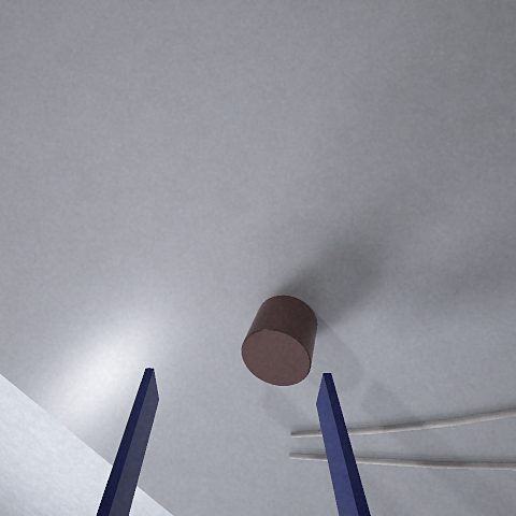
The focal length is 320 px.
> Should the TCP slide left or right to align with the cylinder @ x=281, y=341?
right
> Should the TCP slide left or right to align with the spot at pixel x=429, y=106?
right
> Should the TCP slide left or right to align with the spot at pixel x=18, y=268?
left
